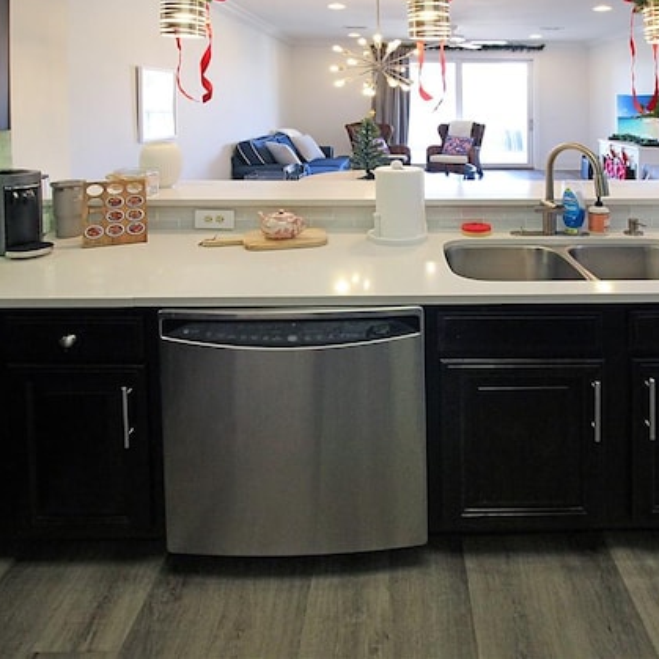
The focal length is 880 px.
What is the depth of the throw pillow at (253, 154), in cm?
1045.3
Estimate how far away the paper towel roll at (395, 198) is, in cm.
298.4
